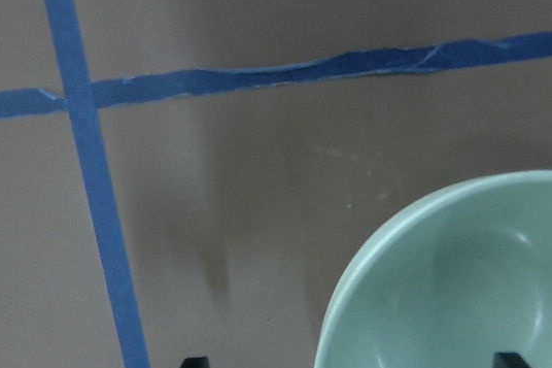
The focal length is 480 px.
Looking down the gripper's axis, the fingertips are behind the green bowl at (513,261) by 34 mm.
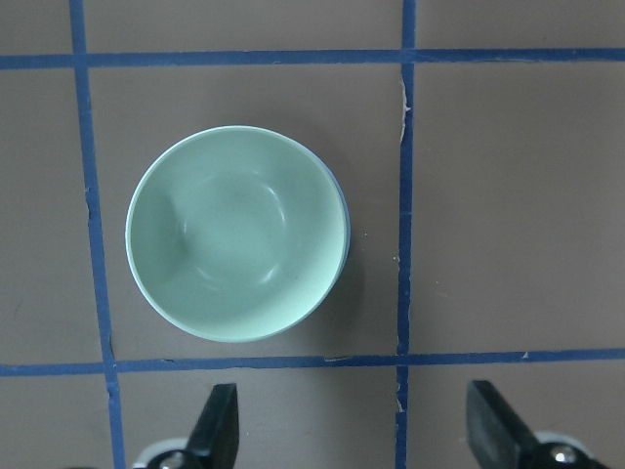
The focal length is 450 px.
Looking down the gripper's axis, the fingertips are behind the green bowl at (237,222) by 184 mm.
